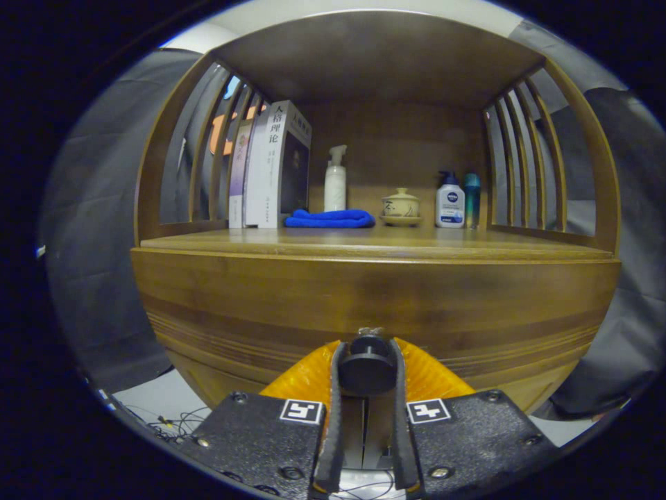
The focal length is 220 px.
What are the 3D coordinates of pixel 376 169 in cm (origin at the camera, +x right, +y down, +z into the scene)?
(8.9, -20.5, 45.7)

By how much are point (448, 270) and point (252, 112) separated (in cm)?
49.3

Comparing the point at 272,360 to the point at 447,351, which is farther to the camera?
the point at 272,360

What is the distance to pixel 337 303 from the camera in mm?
140

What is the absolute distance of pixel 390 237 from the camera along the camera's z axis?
21.1cm

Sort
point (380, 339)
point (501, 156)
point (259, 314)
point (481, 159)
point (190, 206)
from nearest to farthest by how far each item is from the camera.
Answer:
1. point (380, 339)
2. point (259, 314)
3. point (190, 206)
4. point (501, 156)
5. point (481, 159)

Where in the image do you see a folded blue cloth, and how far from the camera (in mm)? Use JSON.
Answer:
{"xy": [330, 219], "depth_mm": 348}

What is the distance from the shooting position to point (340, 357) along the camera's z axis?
0.112 metres

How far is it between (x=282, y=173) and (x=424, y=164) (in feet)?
1.003

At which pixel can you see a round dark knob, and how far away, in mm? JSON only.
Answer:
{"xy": [366, 362], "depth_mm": 100}

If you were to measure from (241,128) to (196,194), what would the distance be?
0.172 metres

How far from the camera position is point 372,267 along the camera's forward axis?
0.132 meters

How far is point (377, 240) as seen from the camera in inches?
7.08

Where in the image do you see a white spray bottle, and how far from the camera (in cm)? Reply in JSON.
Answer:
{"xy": [335, 180], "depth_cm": 42.9}

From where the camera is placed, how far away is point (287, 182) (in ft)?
1.223

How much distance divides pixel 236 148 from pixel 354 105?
1.005 feet

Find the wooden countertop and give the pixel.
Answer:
(379,243)

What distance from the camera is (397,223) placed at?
40.0 cm

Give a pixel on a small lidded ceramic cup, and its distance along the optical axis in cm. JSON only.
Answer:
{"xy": [401, 207], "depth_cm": 38.6}

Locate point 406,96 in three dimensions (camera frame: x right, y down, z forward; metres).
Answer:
(0.150, -0.418, 0.381)

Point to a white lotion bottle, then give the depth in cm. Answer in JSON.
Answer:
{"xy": [449, 201], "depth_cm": 40.3}

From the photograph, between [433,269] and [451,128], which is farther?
[451,128]

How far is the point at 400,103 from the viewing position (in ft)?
1.343
